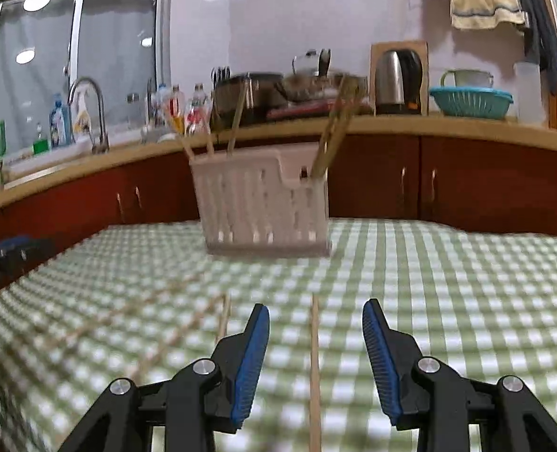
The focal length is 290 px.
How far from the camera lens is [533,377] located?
0.438 feet

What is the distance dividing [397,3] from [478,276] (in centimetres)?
122.0

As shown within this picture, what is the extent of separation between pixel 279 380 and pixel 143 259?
345 mm

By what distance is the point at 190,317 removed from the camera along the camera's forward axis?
0.288 m

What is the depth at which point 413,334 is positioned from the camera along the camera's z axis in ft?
0.715

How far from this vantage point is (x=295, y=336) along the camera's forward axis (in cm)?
24.4

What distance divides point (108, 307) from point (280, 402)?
261 millimetres

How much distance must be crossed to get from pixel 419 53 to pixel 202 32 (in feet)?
4.079

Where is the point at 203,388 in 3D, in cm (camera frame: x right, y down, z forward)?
(-2.2, 4.5, 7.0)

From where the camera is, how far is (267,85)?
3.565ft

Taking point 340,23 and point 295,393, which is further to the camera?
point 340,23

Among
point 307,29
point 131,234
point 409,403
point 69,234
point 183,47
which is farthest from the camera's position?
point 183,47

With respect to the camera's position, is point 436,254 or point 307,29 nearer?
point 436,254

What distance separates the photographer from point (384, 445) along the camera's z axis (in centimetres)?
12.7

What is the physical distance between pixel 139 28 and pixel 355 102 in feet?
5.780

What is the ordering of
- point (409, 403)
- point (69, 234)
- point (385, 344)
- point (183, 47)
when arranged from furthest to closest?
point (183, 47), point (69, 234), point (385, 344), point (409, 403)

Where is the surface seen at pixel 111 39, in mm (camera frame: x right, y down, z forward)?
(-993, -1065, 1199)

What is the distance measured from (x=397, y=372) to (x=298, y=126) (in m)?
0.769

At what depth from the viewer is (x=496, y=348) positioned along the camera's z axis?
17.5cm

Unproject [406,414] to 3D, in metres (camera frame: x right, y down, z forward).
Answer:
(0.031, 0.048, 0.057)

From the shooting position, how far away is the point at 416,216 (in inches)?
24.93

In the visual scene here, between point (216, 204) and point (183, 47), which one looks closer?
point (216, 204)

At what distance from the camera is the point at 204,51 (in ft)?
4.854
